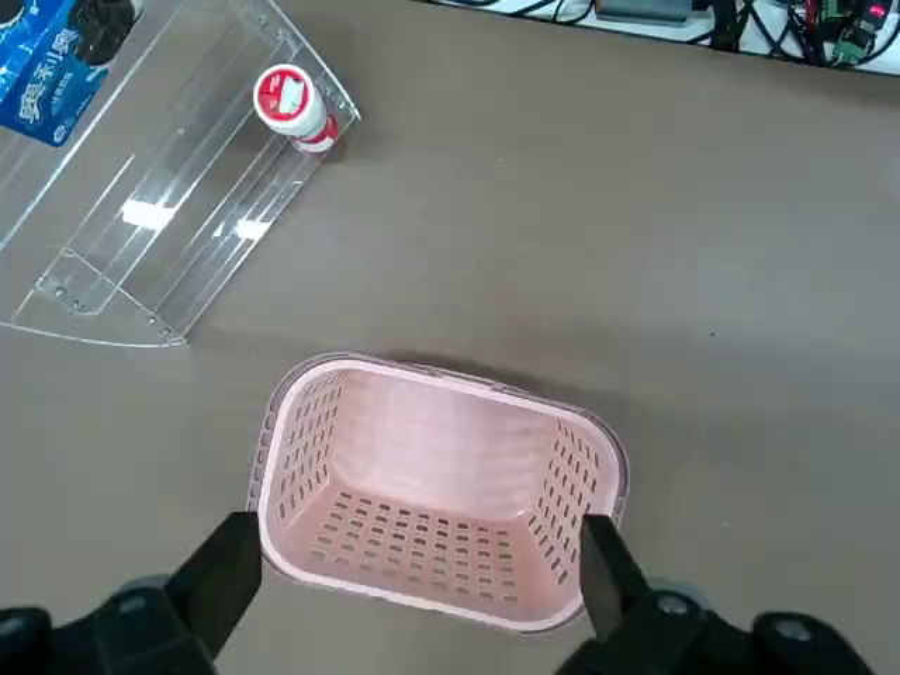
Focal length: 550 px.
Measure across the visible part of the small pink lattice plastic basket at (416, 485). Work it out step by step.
Real size ≈ 19.2 cm
Edge pixels: (411, 605), (463, 376)
Apparent size = √((463 − 411)² + (605 − 376)²) = 235 px
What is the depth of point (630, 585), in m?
0.105
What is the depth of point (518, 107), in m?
0.582
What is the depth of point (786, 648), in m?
0.085
